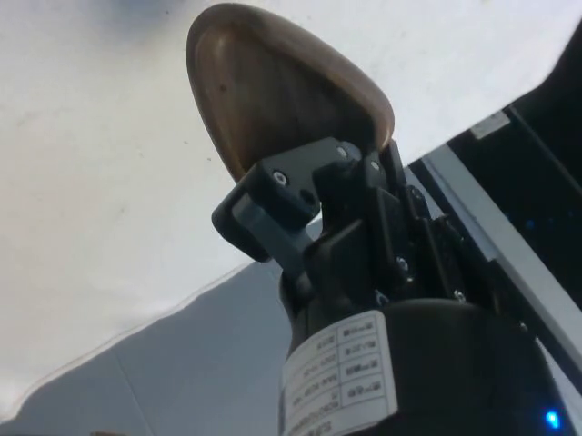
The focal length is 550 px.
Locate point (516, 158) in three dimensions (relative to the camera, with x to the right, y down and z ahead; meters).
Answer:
(0.985, -0.306, 2.451)

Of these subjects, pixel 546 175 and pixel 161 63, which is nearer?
pixel 161 63

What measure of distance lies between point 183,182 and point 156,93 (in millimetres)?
108

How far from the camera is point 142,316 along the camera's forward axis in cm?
61.7

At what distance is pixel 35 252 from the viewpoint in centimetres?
38.5

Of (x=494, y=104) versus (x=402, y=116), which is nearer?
(x=402, y=116)

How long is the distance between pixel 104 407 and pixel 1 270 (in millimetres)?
884

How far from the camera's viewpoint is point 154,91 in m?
0.306

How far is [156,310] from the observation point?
62.6 cm

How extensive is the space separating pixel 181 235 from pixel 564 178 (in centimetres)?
225.5

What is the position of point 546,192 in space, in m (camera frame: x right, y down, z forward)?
(1.090, -0.154, 2.402)

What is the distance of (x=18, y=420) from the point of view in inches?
45.93

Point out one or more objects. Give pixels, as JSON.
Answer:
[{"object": "cup", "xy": [273, 91]}]

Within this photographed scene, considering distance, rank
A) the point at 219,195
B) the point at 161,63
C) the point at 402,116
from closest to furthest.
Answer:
the point at 161,63 → the point at 219,195 → the point at 402,116

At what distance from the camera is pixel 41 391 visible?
1.192 meters

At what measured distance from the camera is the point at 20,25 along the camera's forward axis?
22.7 centimetres

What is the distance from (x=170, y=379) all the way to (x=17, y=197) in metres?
0.933

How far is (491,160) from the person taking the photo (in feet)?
8.109
